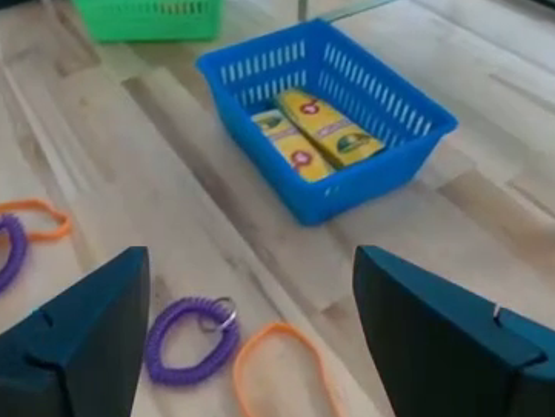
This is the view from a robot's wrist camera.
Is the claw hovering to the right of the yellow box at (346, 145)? No
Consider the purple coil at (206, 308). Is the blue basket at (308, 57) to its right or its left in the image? Right
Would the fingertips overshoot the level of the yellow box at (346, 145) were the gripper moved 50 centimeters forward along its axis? Yes
